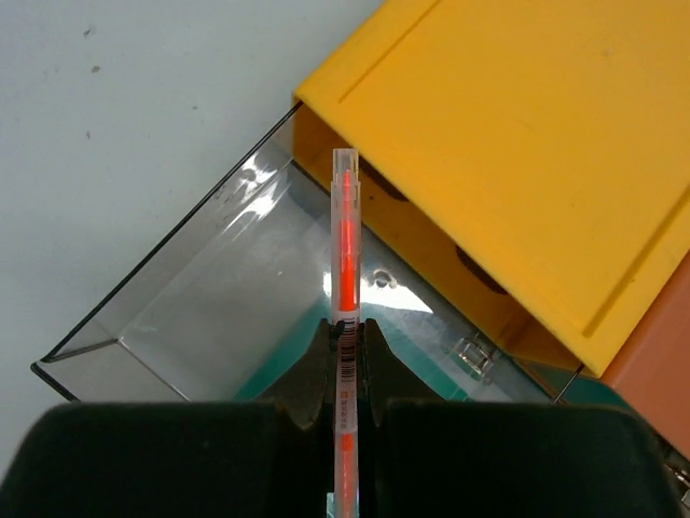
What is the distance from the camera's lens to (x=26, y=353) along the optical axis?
26.6cm

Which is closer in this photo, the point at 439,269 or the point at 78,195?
the point at 439,269

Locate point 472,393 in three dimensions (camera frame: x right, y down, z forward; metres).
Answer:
(0.091, 0.097, 0.313)

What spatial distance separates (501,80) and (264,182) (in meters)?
0.18

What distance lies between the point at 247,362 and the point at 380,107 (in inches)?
7.76

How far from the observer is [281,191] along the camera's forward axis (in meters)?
0.30

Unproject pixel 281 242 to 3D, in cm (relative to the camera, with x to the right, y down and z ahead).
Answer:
(-4.8, -1.4, 29.9)

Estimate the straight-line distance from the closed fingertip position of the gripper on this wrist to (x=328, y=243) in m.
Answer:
0.16

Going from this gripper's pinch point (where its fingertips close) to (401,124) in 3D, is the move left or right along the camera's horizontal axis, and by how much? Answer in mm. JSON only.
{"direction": "right", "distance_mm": 21}

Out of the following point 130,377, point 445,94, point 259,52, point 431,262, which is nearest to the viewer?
point 445,94

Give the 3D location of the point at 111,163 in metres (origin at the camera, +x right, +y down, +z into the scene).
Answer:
(-0.161, -0.066, 0.283)

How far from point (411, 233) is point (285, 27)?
7.70 inches

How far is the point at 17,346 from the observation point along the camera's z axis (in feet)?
0.87

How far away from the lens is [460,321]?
0.32 meters

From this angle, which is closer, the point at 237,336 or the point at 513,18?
the point at 513,18

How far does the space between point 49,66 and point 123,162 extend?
80 mm

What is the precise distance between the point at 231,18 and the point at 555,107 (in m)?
0.24

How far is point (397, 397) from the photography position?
0.264 ft

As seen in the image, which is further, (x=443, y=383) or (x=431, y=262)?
(x=443, y=383)

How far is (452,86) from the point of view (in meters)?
0.17

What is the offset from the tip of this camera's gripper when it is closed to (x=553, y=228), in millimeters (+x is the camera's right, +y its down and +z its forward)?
(83, -37, 19)

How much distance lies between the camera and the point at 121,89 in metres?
0.29

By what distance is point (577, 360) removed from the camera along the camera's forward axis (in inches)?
6.70

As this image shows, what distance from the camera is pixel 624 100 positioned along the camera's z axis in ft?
0.58

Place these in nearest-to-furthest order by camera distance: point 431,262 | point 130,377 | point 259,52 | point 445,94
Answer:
point 445,94 < point 431,262 < point 130,377 < point 259,52

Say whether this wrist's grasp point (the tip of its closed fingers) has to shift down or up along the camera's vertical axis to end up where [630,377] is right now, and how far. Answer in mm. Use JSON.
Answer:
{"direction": "down", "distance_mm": 23}

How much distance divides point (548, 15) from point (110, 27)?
0.917 ft
